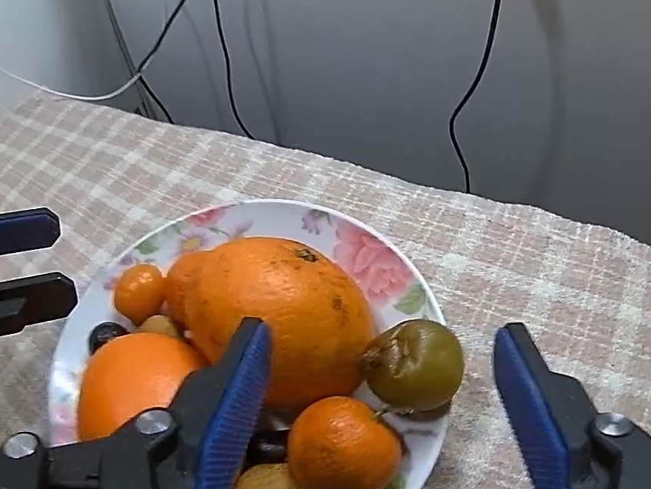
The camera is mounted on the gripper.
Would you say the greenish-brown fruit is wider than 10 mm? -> yes
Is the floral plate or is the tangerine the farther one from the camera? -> I think the floral plate.
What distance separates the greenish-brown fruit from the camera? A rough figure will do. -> Its depth is about 145 mm.
